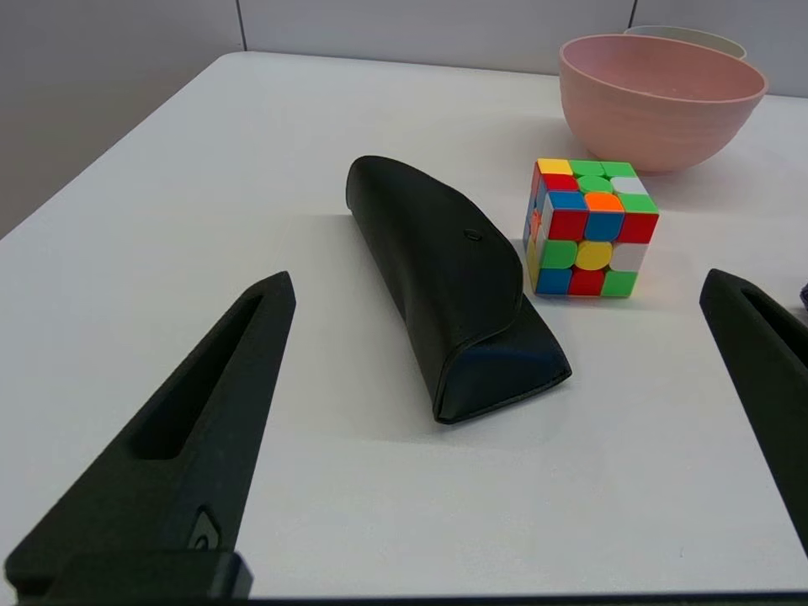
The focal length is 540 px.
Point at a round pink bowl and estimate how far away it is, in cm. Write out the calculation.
Pixel: (648, 102)
Edge pixels: (560, 90), (747, 119)
Size in the image = sqrt((747 - 560)^2 + (119 - 90)^2) = 189 px
Actual size ≈ 12.7 cm
Depth = focal length * actual size / size in the image = 540 * 12.7 / 189 = 36.3 cm
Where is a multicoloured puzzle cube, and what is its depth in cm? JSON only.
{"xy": [592, 211], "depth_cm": 26.3}
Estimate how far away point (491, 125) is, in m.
0.471
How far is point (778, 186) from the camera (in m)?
0.418
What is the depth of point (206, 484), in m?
0.076
